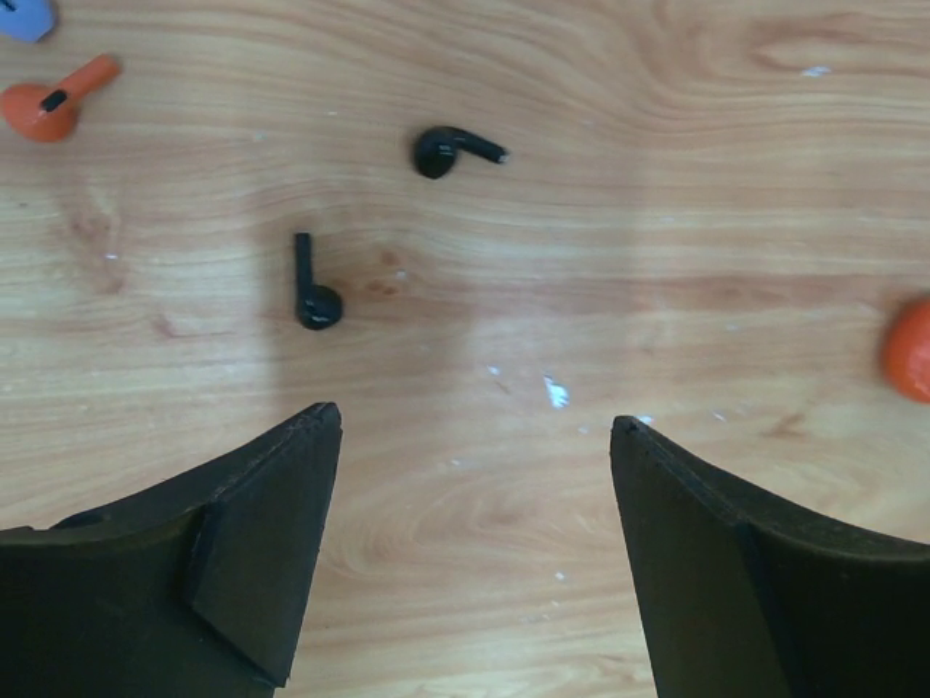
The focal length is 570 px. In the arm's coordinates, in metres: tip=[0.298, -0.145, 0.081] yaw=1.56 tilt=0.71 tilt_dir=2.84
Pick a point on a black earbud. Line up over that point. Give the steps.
Black earbud: at (438, 146)
Going straight down, the gripper lands at: (431, 368)
Offset right in the image ≈ -0.001 m
Offset up in the image ≈ 0.078 m
Image right, in the arm's axes = (cos(yaw), sin(yaw)) = (cos(1.56), sin(1.56)) = (0.011, 1.000)
Image up, in the arm's axes = (-sin(yaw), cos(yaw)) = (-1.000, 0.011)
Move = offset right × image right + offset up × image up = -0.001 × (0.011, 1.000) + 0.078 × (-1.000, 0.011) = (-0.078, 0.000) m
New position = tip + move = (0.298, -0.145) + (-0.078, 0.000) = (0.220, -0.145) m
Length of the move = √((-0.078)² + 0.000²) = 0.078 m
Lined up to begin with (within 0.02 m)? 0.078 ≥ 0.02, so no
